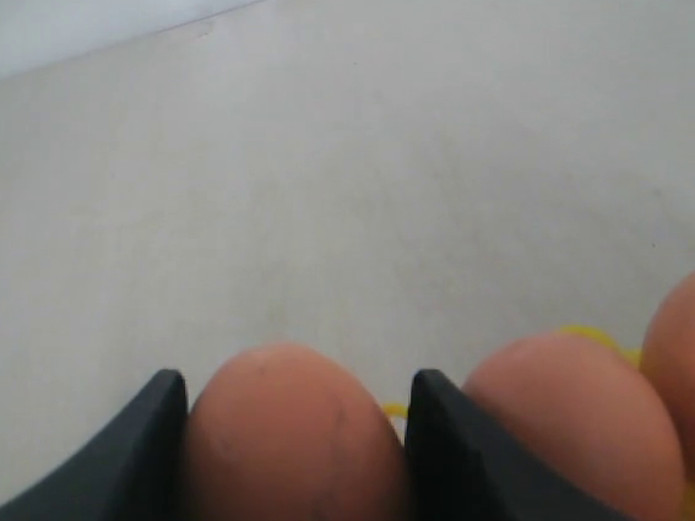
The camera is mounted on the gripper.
- the brown egg seen at [296, 481] depth: 88 millimeters
